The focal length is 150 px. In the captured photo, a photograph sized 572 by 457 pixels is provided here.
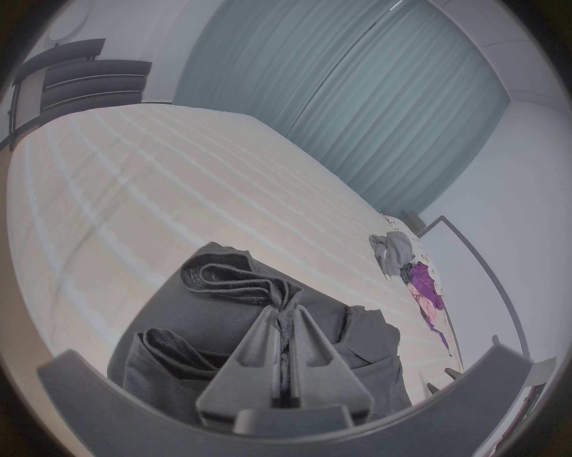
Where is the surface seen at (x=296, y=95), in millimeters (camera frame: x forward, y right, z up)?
(1162, 103, 1252)

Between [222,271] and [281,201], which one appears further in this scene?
[281,201]

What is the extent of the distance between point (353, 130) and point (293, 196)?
1.277 m

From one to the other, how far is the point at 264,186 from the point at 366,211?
31.75 inches

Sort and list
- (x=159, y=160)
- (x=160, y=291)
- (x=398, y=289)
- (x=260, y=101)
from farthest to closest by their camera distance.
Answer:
(x=260, y=101) > (x=398, y=289) > (x=159, y=160) > (x=160, y=291)

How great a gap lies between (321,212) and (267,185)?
0.196 meters

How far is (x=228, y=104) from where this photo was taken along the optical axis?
1.321 m

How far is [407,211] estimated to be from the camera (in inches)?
58.97

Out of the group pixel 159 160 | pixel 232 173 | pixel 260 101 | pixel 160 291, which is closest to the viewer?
pixel 160 291

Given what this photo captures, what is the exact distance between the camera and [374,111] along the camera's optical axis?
106.7 centimetres

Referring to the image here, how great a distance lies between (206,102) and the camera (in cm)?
133.2

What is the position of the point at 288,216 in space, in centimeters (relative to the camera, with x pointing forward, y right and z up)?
(36.7, 0.6, 3.0)

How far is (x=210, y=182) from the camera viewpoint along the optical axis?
290 mm

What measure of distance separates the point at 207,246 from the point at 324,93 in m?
1.609

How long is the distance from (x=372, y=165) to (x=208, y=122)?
145.1cm

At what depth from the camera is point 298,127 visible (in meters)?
1.328

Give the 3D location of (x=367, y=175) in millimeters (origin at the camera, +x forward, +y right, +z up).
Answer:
(1406, 827, 540)

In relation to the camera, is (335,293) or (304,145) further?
(304,145)

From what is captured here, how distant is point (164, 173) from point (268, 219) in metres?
0.224

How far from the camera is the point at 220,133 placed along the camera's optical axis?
1.604 feet

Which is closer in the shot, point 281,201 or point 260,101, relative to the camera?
point 281,201

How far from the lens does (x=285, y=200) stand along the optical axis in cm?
40.9

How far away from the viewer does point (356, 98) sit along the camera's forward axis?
104.9cm
